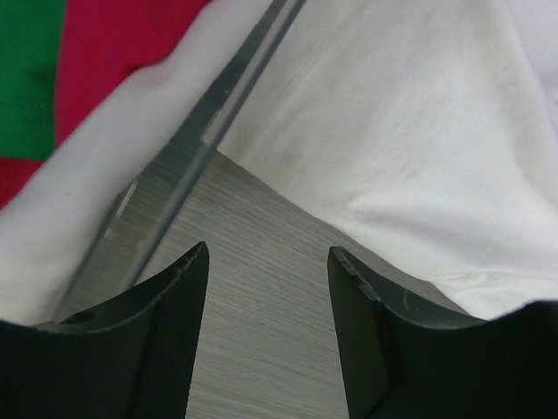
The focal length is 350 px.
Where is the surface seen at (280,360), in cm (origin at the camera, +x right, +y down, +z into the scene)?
(0.1, 10.7, 25.0)

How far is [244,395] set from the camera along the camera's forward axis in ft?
0.848

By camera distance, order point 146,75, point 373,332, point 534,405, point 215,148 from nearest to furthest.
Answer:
point 534,405, point 373,332, point 146,75, point 215,148

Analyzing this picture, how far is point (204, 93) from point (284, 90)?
1.51 inches

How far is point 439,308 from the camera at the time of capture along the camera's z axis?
8.2cm

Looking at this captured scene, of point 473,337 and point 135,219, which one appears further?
point 135,219

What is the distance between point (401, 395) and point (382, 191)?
150 mm

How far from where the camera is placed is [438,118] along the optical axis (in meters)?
0.194

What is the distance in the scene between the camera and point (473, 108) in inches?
7.69

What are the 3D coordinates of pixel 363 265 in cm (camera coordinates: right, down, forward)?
(2.8, 1.9, 11.8)

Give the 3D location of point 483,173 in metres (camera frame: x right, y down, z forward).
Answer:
(0.125, -0.022, 0.214)

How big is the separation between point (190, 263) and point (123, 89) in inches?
3.16

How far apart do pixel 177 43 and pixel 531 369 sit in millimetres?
155

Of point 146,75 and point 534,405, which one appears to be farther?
point 146,75

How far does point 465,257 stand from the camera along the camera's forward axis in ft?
0.773

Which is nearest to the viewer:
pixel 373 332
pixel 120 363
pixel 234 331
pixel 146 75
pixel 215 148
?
pixel 120 363

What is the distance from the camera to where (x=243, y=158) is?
183mm

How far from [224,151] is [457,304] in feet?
0.655

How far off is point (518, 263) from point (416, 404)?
0.227 m

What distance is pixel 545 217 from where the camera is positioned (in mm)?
231

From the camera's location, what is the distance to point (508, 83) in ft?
0.633

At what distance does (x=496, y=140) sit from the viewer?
0.678ft
